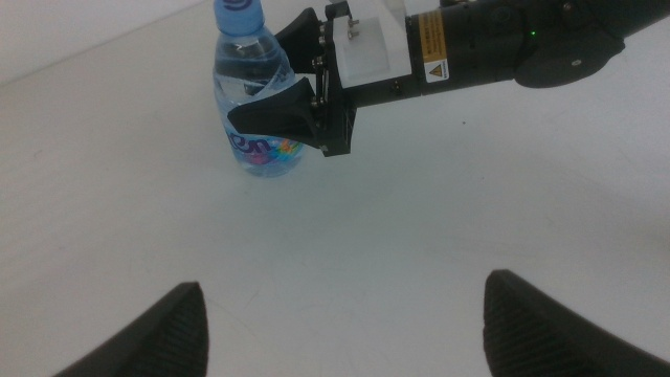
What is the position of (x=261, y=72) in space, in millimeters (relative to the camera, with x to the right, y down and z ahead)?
(-50, -79, 326)

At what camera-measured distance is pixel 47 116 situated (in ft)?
1.615

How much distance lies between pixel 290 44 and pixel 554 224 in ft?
0.852

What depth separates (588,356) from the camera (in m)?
0.077

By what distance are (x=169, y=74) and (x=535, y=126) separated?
38.9 cm

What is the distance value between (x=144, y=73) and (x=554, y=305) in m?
0.524

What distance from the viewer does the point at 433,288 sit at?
367 mm

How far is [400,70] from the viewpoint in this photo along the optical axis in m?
0.300

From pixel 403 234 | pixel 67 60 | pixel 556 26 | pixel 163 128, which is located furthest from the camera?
pixel 67 60

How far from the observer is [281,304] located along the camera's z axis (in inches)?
14.32

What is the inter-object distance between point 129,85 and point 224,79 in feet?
0.788

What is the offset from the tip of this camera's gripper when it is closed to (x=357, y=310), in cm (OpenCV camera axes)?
(1.3, 6.2, 24.0)

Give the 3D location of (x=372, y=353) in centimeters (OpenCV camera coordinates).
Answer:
(2.7, 11.8, 34.0)

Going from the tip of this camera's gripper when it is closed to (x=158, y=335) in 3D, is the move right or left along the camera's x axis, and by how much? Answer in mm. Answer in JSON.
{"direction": "left", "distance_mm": 37}

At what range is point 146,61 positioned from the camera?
54.1 centimetres

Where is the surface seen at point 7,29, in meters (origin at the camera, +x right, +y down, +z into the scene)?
(-0.335, -0.162, 0.485)

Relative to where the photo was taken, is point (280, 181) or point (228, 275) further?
point (280, 181)

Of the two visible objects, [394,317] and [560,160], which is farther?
[560,160]

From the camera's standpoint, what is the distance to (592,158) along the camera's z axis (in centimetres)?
43.5

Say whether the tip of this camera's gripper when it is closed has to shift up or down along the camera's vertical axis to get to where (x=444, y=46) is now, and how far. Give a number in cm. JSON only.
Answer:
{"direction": "up", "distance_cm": 11.8}

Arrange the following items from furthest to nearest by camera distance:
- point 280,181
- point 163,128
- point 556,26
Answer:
point 163,128, point 280,181, point 556,26

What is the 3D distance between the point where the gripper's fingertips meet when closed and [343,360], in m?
0.237

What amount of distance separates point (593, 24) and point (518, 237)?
0.587 feet

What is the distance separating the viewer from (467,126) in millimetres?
464

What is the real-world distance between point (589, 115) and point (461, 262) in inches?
8.46

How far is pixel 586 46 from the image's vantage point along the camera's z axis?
11.00 inches

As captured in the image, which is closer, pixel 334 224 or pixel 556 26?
pixel 556 26
